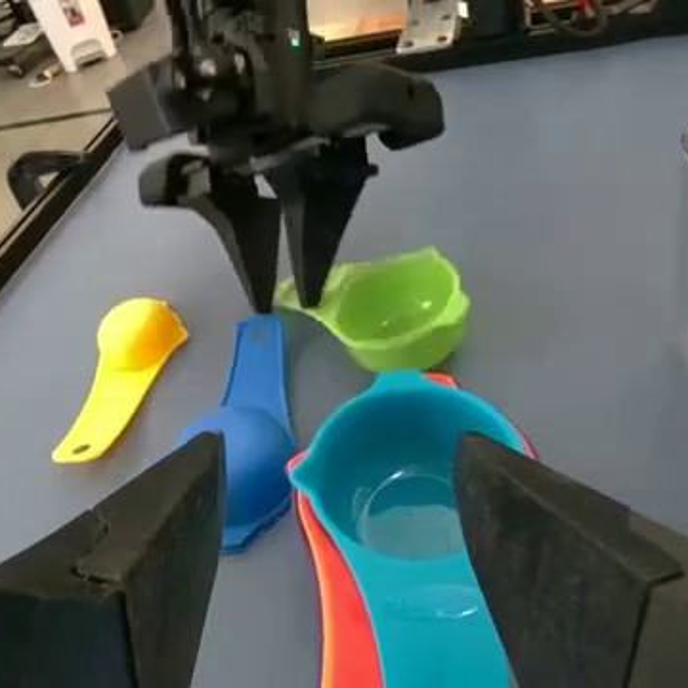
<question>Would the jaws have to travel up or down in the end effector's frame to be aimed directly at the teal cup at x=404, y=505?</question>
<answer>You'd move down.</answer>
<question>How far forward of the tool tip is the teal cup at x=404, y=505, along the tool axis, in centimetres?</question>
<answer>10.8 centimetres in the pointing direction.</answer>
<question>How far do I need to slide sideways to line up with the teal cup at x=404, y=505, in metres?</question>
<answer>It comes to 0.036 metres to the right.</answer>
